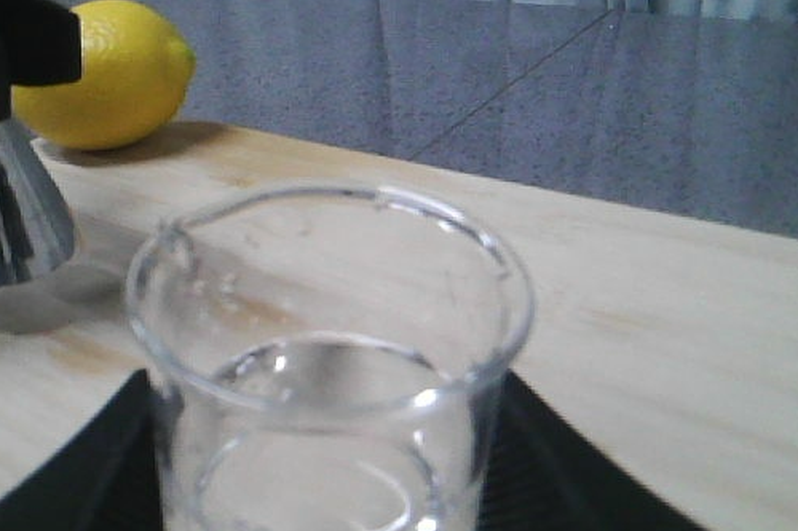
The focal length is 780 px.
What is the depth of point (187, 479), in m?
0.092
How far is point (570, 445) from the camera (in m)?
0.089
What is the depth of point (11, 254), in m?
0.240
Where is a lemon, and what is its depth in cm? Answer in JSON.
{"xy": [138, 59], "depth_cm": 33.4}
